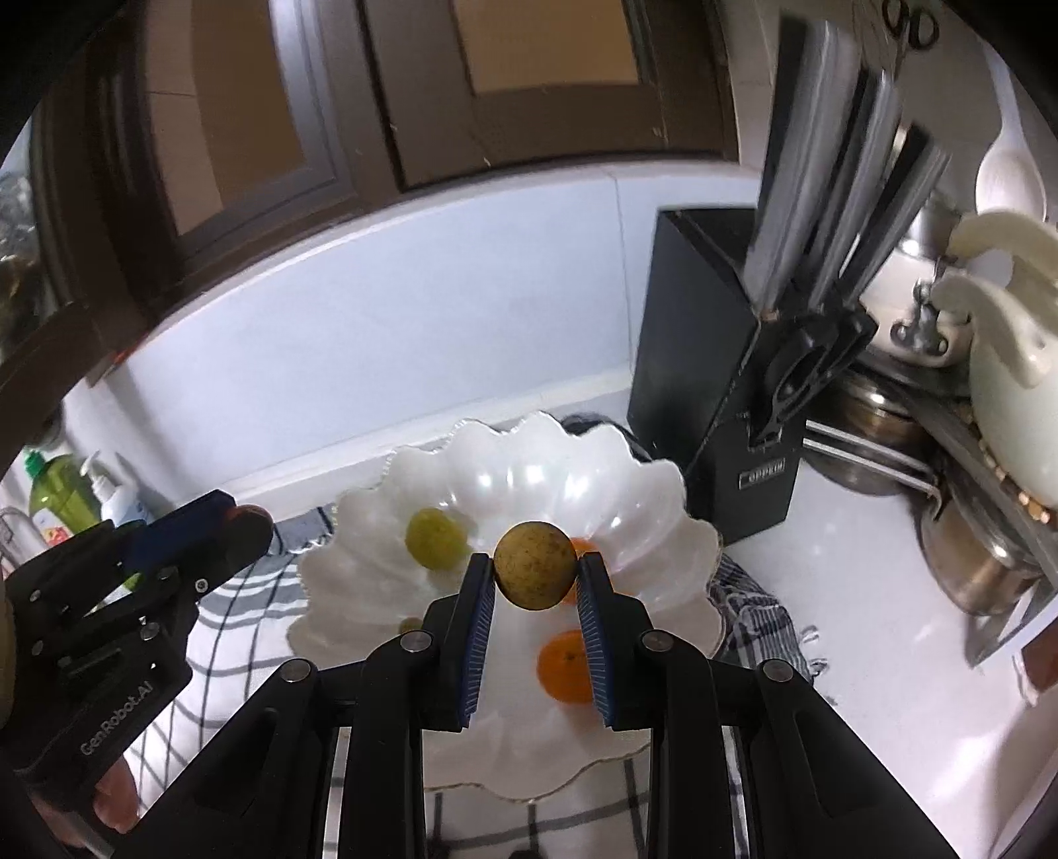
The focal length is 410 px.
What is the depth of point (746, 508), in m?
0.269
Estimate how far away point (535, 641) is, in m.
0.257
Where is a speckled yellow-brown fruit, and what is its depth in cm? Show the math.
Position in the image: (534, 565)
Opposite edges: (535, 521), (535, 610)
Apparent span = 610 − 521 = 89 px
True span ≈ 2.7 cm
Distance from the camera = focal length × true span / apparent span = 410 × 2.7 / 89 = 12.4 cm
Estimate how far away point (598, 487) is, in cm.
31.3
